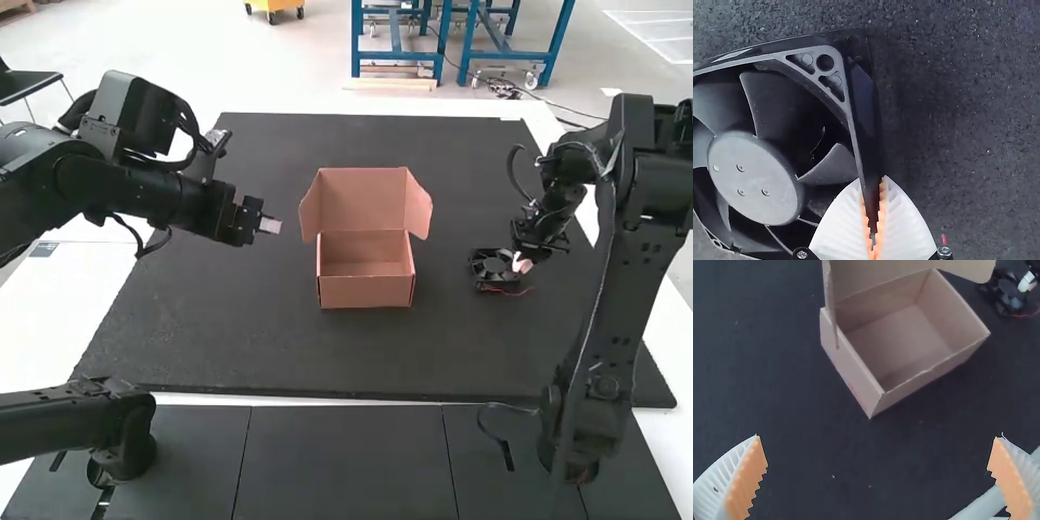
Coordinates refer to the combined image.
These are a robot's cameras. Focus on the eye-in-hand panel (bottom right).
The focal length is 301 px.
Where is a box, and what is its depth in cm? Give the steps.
Position in the image: (909, 341)
Opposite edges: (820, 339), (986, 339)
Size in pixels = 986 - 820 = 166 px
Real size: about 21.6 cm
Distance from the camera = focal length * real size / size in pixels = 301 * 21.6 / 166 = 39.2 cm
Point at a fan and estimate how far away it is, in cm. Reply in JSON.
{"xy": [1010, 295], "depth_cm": 46.5}
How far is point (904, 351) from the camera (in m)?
0.424
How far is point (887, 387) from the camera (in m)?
0.399
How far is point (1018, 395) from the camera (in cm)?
44.1
